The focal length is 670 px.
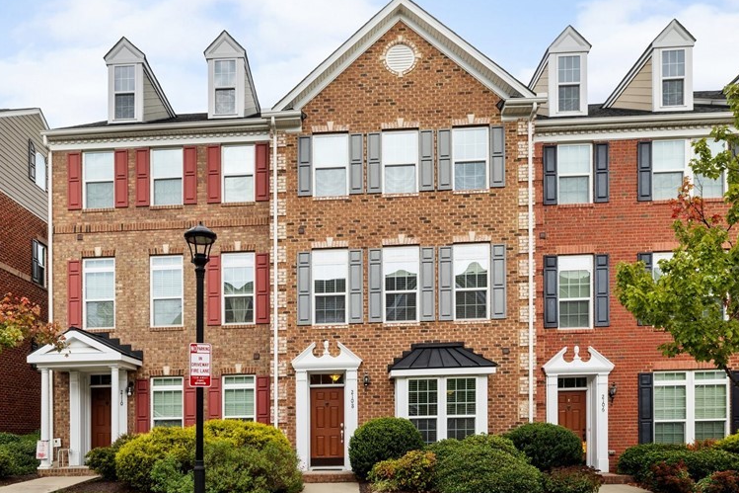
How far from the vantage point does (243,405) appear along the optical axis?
17784 millimetres

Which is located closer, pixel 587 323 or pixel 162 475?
pixel 162 475

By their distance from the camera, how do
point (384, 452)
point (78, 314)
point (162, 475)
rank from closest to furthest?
1. point (162, 475)
2. point (384, 452)
3. point (78, 314)

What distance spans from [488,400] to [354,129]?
7879 millimetres

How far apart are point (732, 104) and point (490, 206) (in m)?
7.38

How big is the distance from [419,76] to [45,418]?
13.4 m

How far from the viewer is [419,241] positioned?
58.5ft

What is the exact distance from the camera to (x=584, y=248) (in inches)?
725

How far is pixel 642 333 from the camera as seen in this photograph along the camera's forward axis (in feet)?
59.5

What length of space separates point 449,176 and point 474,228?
59.9 inches

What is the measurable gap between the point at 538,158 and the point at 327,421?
29.6ft

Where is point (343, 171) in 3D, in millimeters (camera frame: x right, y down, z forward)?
(-705, -1995, 18143)

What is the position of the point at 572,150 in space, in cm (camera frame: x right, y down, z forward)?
(546, -256, 1879)

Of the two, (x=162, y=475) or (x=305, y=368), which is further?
(x=305, y=368)

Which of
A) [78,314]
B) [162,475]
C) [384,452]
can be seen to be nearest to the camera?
[162,475]

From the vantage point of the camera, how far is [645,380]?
1792 cm

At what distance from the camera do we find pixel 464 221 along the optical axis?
17858 millimetres

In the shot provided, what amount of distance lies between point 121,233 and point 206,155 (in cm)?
322

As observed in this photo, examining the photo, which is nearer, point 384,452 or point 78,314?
point 384,452

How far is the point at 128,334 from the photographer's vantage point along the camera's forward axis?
1794 centimetres

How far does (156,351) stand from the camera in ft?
58.7

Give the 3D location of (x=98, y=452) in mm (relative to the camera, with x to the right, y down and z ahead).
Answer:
(-6305, 4786, 14965)

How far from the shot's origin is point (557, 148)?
1878 centimetres
